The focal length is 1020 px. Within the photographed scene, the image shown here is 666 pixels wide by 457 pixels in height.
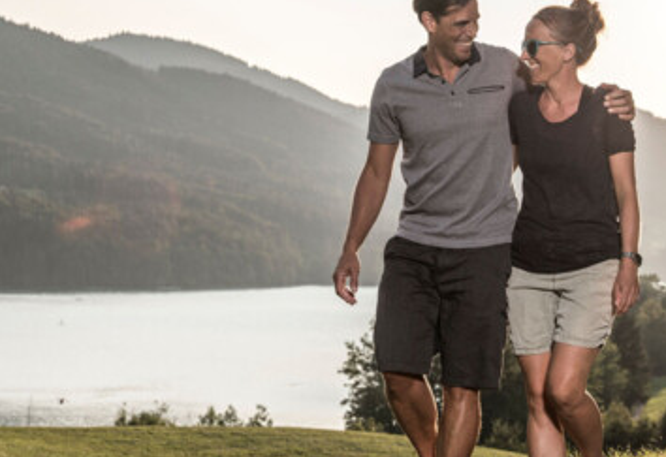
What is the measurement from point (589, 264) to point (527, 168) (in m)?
0.60

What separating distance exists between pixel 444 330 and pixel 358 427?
53.3m

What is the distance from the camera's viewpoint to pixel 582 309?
209 inches

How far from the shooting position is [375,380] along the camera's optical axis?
60756 mm

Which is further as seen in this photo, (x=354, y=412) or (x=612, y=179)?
(x=354, y=412)

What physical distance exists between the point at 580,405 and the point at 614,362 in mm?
60720

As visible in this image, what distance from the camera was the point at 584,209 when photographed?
527 centimetres

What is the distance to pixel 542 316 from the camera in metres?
5.43

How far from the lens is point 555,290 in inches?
213

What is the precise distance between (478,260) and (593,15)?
57.4 inches

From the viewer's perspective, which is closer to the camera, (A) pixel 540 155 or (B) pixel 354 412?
(A) pixel 540 155

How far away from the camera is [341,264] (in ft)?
18.3

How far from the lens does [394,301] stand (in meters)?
5.43

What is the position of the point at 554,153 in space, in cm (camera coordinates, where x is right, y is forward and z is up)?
(115, 525, 39)

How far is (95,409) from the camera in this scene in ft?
259

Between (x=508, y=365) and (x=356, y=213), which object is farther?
(x=508, y=365)

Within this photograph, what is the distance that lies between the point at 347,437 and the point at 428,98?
31.9m

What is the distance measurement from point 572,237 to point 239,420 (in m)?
71.0

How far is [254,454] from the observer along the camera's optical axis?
32749 millimetres

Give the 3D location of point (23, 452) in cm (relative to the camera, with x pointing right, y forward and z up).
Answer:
(-906, 3194, -653)

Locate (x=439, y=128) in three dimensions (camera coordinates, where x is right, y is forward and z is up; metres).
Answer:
(0.55, 5.25, 0.52)
